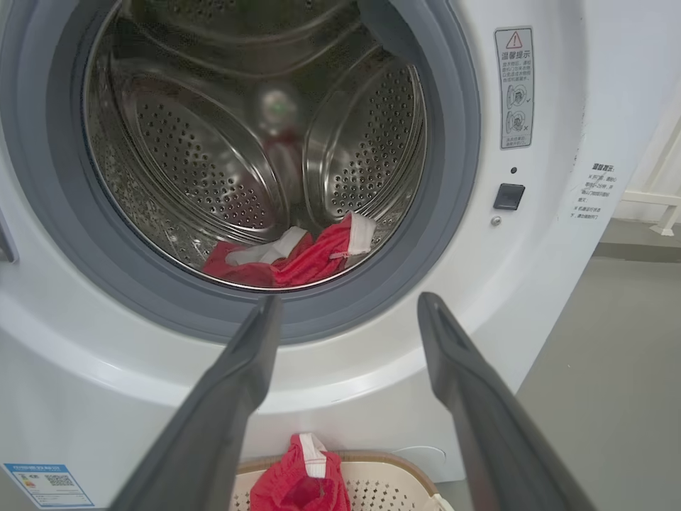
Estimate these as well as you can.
Now determine: point x=267, y=198 or point x=590, y=64, which is farther from the camera?
Answer:
point x=267, y=198
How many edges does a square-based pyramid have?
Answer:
eight
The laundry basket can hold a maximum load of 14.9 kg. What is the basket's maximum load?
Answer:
14.9 kg
What's nearer the camera in this picture, point x=652, y=66 or the perforated steel drum seen at x=193, y=156?
Answer:
point x=652, y=66
As seen in the photo, which lies farther from the camera: point x=638, y=340 or point x=289, y=226?
Answer:
point x=638, y=340
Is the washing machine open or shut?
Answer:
open
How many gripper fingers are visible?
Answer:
two
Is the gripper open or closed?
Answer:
open
Report the point-to-point distance between the perforated steel drum seen at x=193, y=156 and point x=262, y=201.
Answer:
~5.4 inches
